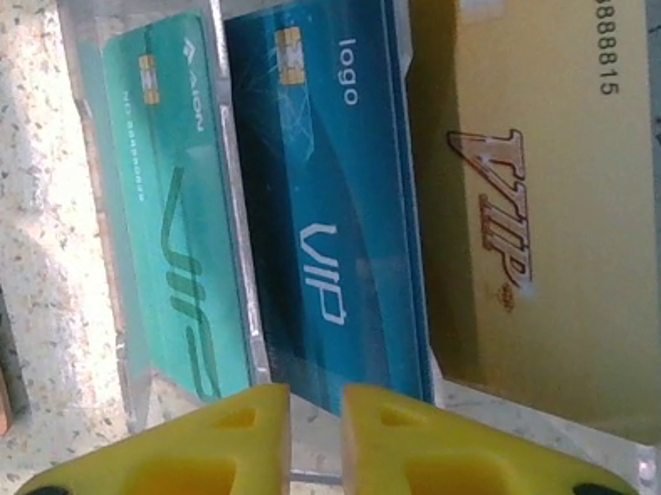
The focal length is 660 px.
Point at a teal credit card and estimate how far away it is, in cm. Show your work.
Pixel: (160, 94)
Edges: (151, 26), (198, 396)
Size in pixels = √((198 − 151)² + (396 − 26)²) = 373 px
Real size ≈ 8.5 cm
Distance = focal length × real size / size in pixels = 660 × 8.5 / 373 = 15.0 cm
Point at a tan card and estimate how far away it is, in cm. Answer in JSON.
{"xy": [529, 91], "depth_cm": 10.7}
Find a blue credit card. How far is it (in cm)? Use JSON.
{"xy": [321, 114], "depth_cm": 12.3}
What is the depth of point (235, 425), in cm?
7.9
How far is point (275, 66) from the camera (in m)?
0.13
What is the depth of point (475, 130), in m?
0.12
